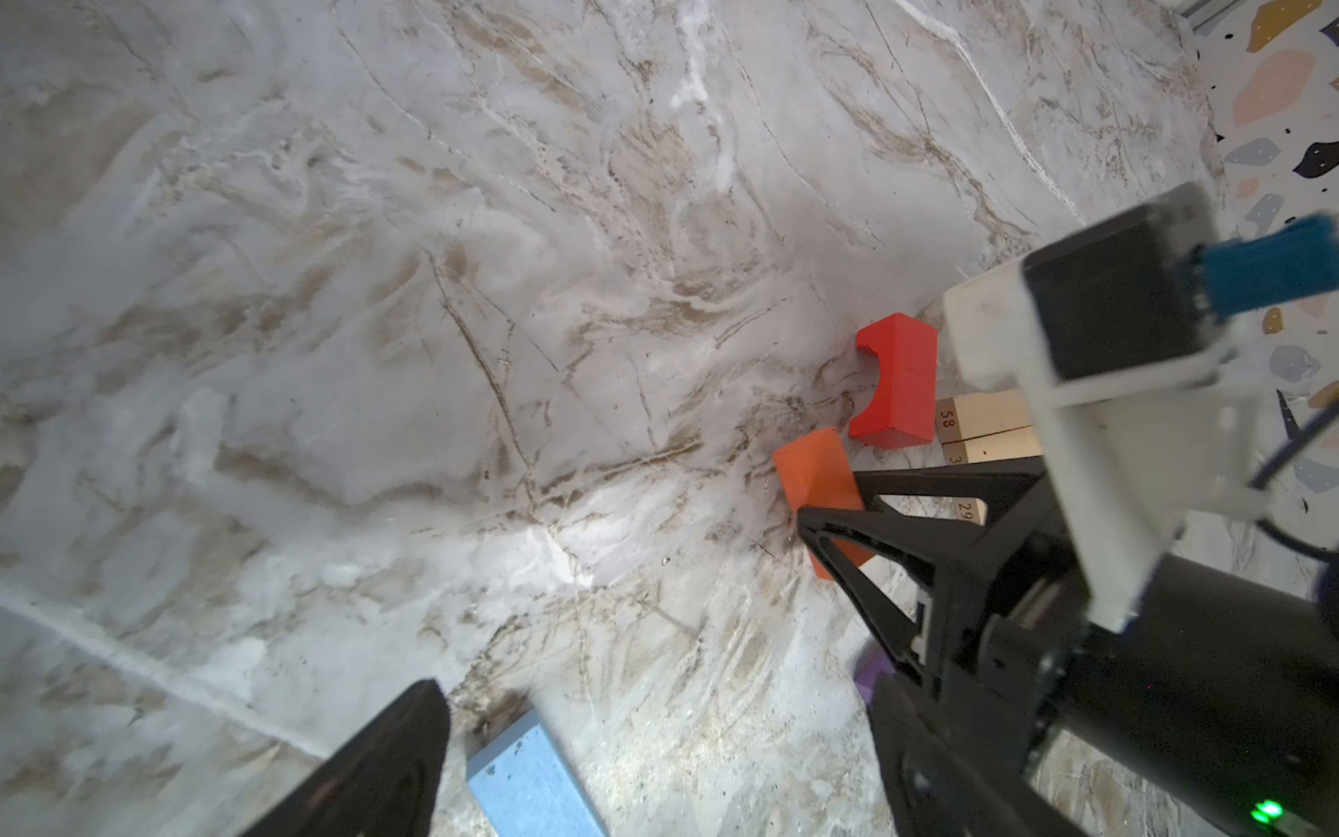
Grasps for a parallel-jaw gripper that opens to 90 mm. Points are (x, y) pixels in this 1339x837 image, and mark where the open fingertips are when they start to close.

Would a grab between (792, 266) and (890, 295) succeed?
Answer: No

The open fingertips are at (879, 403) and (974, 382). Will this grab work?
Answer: No

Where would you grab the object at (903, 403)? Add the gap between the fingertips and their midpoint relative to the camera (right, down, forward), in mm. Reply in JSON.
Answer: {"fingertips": [[857, 459], [878, 312]], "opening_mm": 84, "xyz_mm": [115, -29, 264]}

